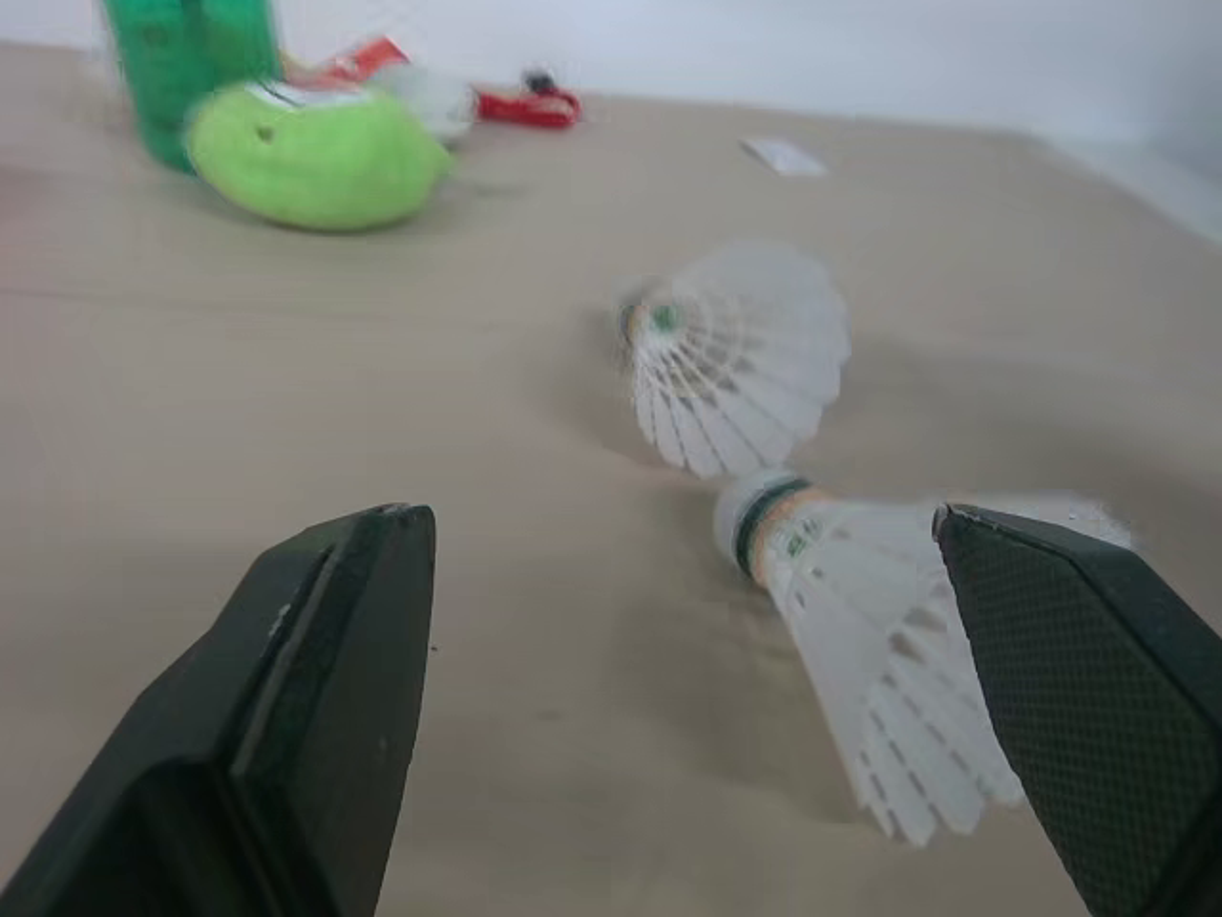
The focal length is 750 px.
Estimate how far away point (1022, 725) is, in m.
0.08
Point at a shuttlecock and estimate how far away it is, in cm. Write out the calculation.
Position in the image: (736, 342)
Edge pixels: (633, 379), (849, 337)
Size in the image = sqrt((849 - 633)^2 + (379 - 337)^2) = 220 px
Physical size ≈ 6.9 cm
Distance = focal length * physical size / size in the image = 750 * 6.9 / 220 = 23.5 cm
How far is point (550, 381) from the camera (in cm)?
26.1
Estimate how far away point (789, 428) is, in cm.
22.5
